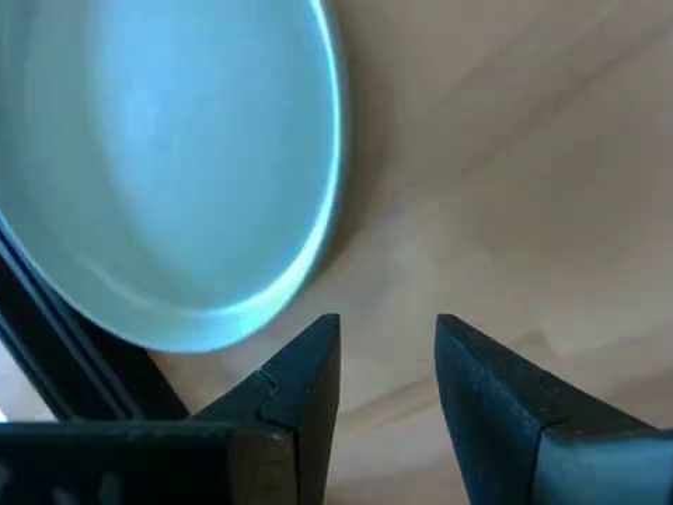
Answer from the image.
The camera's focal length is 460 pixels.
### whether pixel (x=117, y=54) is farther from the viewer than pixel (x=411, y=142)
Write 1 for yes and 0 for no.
1

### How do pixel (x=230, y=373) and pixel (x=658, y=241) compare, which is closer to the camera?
pixel (x=658, y=241)

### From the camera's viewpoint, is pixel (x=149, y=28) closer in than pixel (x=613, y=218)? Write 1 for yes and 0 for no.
0

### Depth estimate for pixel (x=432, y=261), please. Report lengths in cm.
14.8 centimetres

